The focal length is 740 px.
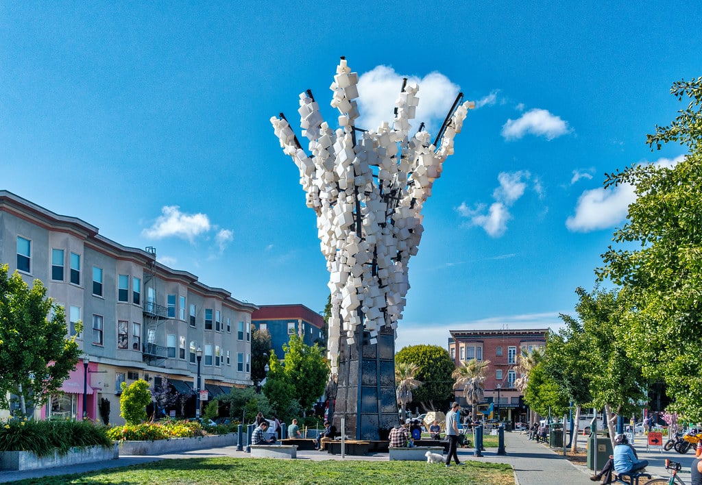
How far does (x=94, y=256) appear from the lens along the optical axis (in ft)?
125

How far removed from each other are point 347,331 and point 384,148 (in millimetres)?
6373

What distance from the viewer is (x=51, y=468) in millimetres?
18656

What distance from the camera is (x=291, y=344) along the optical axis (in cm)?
4938

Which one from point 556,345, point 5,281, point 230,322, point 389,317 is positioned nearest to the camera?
point 5,281

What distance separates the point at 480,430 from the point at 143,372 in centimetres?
2450

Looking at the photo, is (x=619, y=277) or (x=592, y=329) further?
(x=592, y=329)

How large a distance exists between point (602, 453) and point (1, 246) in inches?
940

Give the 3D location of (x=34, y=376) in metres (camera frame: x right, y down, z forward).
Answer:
(-9.09, 3.85, 21.30)

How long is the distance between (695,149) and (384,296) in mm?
13976

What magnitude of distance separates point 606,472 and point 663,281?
4680 millimetres

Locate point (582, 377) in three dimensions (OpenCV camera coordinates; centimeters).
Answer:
(931, 542, 2981)

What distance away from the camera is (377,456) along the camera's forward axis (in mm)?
23203

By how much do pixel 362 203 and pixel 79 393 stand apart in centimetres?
1871

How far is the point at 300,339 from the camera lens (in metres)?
50.8

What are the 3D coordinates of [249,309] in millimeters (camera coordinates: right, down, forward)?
(-8783, 5806, 64375)

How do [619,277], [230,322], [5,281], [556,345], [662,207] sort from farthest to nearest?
1. [230,322]
2. [556,345]
3. [5,281]
4. [619,277]
5. [662,207]

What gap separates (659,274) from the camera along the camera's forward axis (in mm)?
12891

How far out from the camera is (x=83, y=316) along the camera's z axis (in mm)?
36188

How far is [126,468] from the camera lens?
18734mm

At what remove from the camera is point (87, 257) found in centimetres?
3731

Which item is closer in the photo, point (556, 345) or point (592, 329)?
point (592, 329)

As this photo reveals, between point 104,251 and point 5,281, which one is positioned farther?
point 104,251
